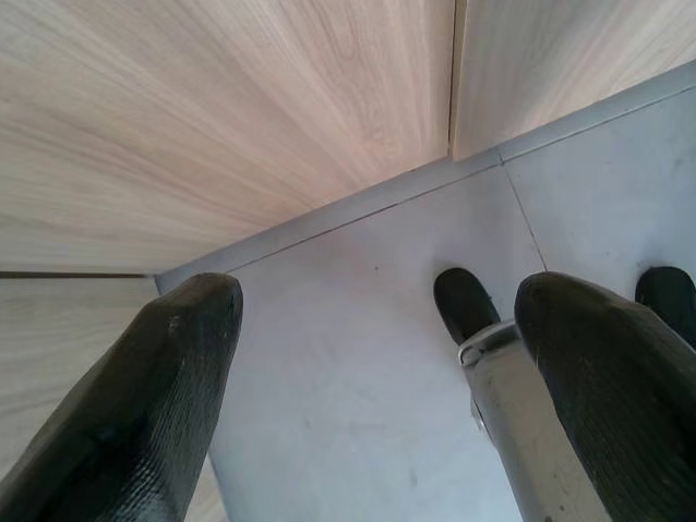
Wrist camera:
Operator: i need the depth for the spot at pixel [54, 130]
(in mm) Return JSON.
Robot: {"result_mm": 259}
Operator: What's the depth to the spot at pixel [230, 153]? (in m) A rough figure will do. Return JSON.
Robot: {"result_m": 0.37}
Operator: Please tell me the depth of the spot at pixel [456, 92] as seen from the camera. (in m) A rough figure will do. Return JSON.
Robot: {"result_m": 0.38}
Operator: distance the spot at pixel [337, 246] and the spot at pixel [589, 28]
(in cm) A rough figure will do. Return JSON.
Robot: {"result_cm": 42}
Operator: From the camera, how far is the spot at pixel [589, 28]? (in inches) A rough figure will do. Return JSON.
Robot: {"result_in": 14}
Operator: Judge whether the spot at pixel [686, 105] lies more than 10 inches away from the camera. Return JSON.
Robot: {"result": true}
